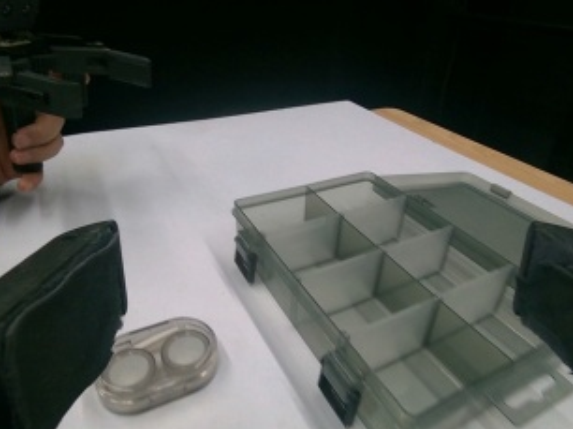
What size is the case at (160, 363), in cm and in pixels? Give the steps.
True span: about 6.3 cm
Edge pixels: (97, 385), (217, 344)
Apparent span = sqrt((217 - 97)^2 + (385 - 344)^2) = 127 px
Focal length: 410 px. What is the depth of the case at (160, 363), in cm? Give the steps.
Depth = focal length * true span / apparent span = 410 * 6.3 / 127 = 20.3 cm
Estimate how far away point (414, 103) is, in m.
1.368
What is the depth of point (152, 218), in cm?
35.9
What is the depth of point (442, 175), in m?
0.411
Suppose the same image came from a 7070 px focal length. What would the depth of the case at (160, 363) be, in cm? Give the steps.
Depth = focal length * true span / apparent span = 7070 * 6.3 / 127 = 350.7 cm
